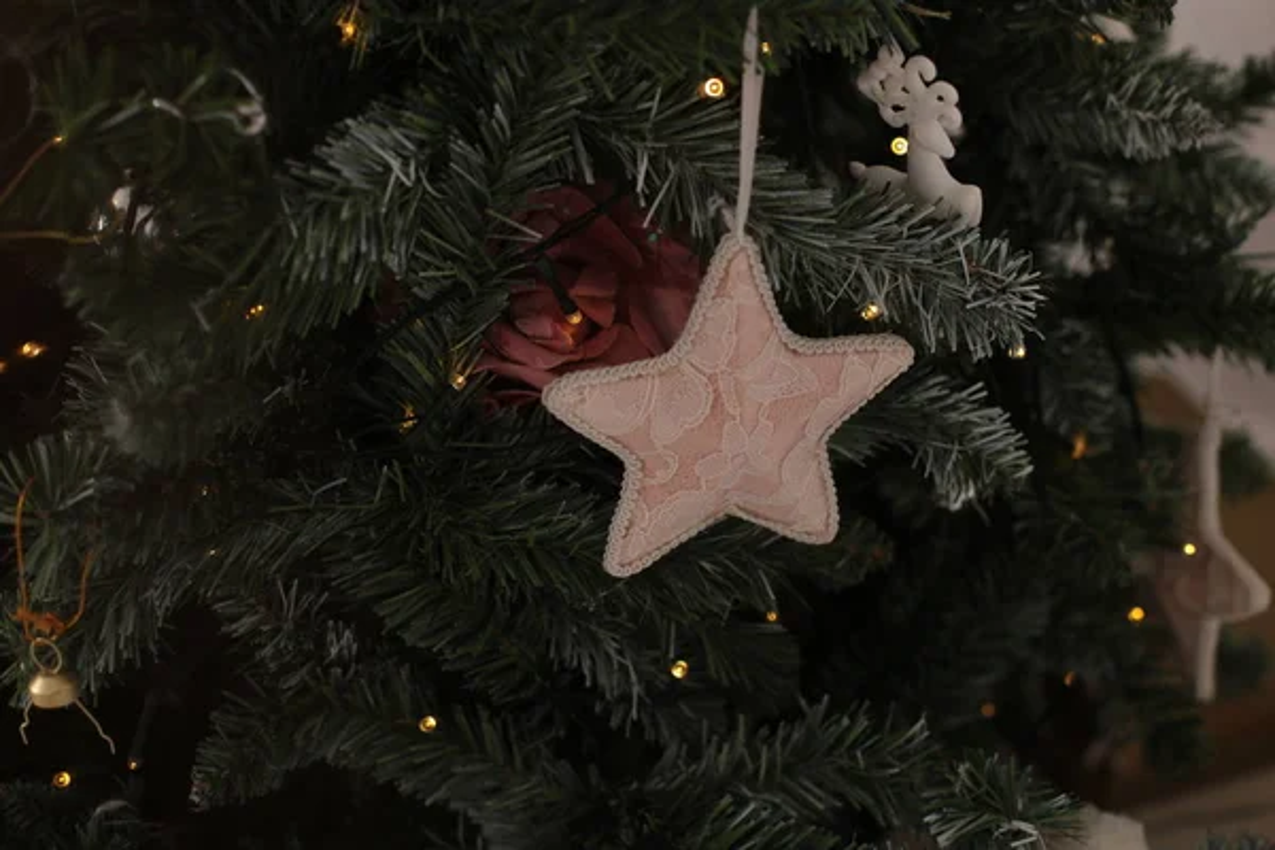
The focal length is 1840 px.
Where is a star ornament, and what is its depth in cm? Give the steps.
Position in the image: (727, 419)
Edge pixels: (604, 555), (889, 334)
Apparent size = sqrt((889 - 604)^2 + (555 - 334)^2) = 361 px
Actual size ≈ 11.6 cm
Depth = focal length * actual size / apparent size = 1840 * 11.6 / 361 = 59.1 cm
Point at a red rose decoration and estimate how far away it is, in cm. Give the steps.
Position in the image: (602, 290)
Edge pixels: (494, 392), (661, 234)
Apparent size = sqrt((661 - 494)^2 + (392 - 234)^2) = 230 px
Actual size ≈ 7.9 cm
Depth = focal length * actual size / apparent size = 1840 * 7.9 / 230 = 63.2 cm
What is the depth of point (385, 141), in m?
0.54
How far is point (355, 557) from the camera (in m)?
0.61
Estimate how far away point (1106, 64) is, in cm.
74.3
